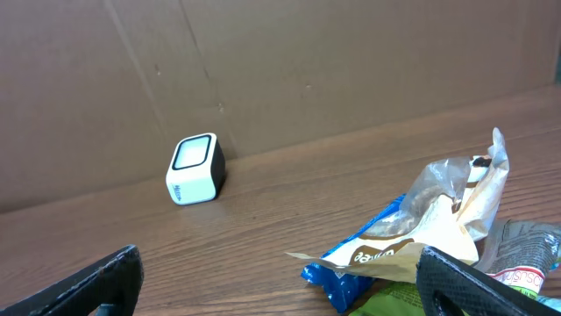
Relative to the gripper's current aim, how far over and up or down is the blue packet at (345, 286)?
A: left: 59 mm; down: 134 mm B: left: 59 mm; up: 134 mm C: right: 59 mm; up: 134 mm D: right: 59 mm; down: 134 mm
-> D
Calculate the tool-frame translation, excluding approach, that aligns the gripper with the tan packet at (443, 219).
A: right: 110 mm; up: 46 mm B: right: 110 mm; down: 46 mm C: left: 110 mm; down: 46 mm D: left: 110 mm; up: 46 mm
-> B
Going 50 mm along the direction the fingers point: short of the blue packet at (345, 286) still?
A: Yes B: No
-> A
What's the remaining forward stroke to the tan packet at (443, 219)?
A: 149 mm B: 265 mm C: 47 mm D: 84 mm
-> D
